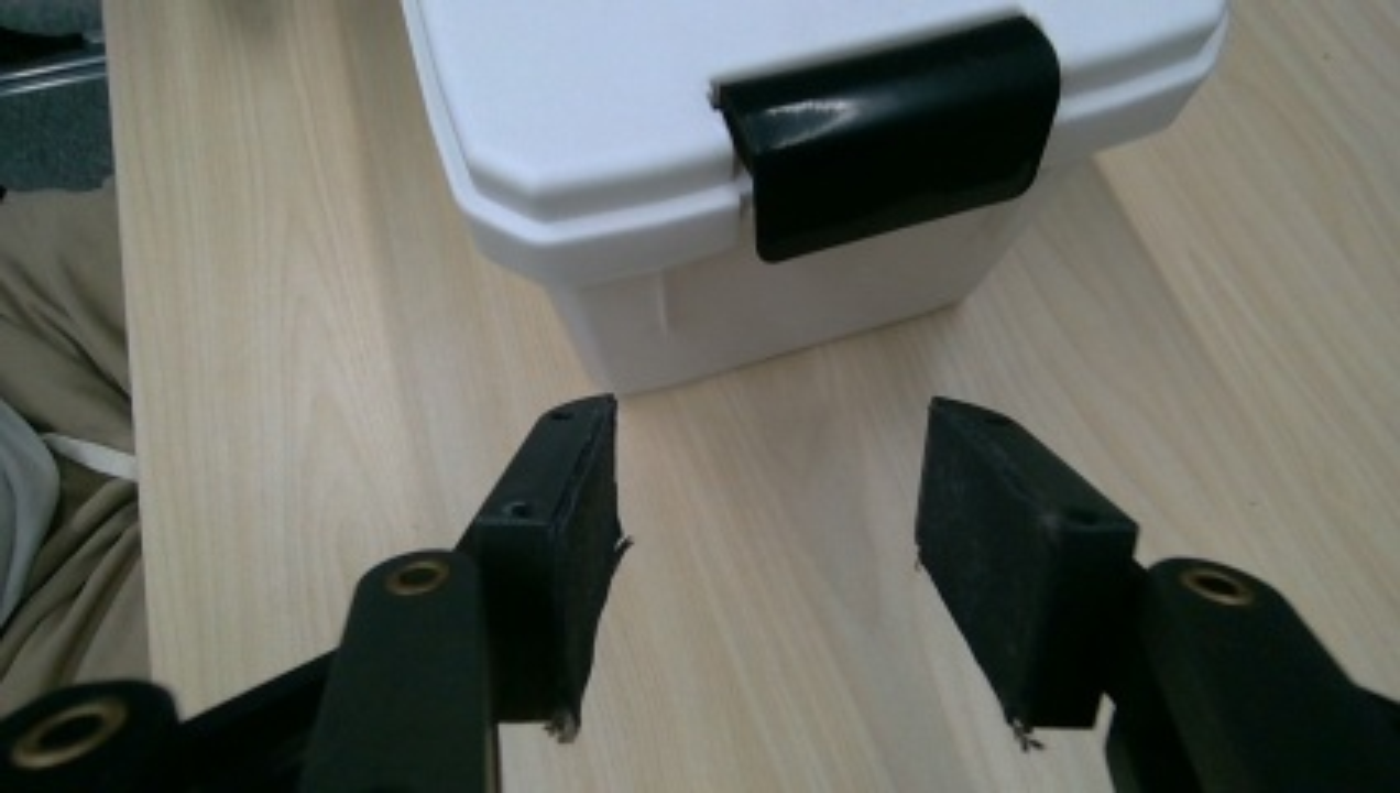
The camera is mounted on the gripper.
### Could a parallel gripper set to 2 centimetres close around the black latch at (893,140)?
no

